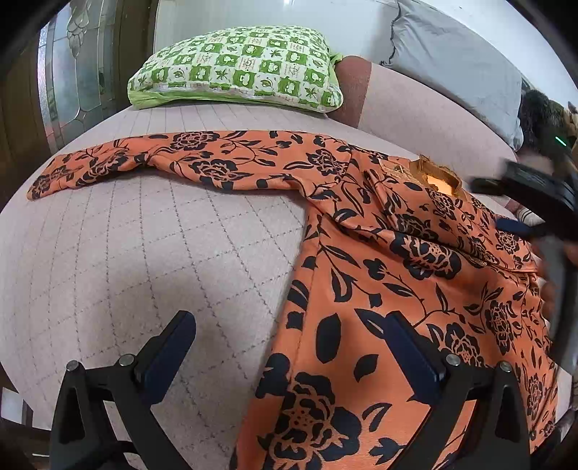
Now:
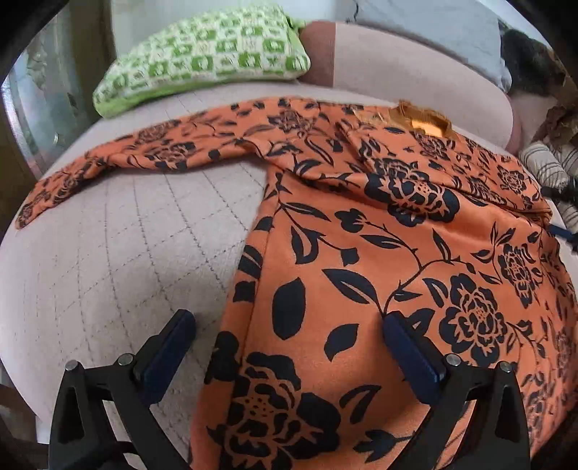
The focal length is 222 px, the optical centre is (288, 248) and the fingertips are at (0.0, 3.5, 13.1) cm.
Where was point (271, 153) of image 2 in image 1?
[314, 196]
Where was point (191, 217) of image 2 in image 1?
[237, 240]
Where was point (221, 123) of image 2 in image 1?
[261, 150]
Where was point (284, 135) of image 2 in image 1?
[323, 177]
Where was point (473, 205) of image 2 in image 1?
[472, 267]
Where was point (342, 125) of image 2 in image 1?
[370, 176]
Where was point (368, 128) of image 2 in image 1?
[392, 181]
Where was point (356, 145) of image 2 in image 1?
[381, 198]
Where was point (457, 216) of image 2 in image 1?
[457, 274]
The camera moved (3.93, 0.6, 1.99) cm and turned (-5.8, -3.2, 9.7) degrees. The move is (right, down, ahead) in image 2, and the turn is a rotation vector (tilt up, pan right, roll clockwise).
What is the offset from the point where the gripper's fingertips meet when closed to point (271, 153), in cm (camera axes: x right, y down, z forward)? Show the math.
In image 1: (314, 196)
Lens distortion: small
With the camera's turn undone = (314, 196) rotated by (5.8, 3.2, -9.7) degrees = (316, 166)
Parallax in x = 316 - 271 = 45 px
Pixels from centre = 316 - 288 = 28 px
Depth = (focal length · move right - pixels from centre · move ahead) / parallax = (222 · 3.93 - 28 · 1.99) / 45 = (872.46 - 55.72) / 45 = 816.74 / 45 = 18.1 cm
Right of the camera ≈ -1.4 cm
Down from the camera ≈ -8.3 cm
From the fingertips = (right, down, depth) - fingertips = (-1.4, -8.3, 18.1) - (0.0, 3.5, 13.1) = (-1.4, -11.8, 5.0) cm
Between the fingers? no
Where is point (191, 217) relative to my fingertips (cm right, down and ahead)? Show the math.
In image 1: (237, 240)
Lens distortion: too large to triangulate
Depth by eye ≈ 15.1 cm
Right of the camera ≈ -7.1 cm
Down from the camera ≈ -2.3 cm
From the fingertips = (right, down, depth) - fingertips = (-7.1, -2.3, 15.1) - (0.0, 3.5, 13.1) = (-7.1, -5.8, 2.0) cm
Between the fingers? no
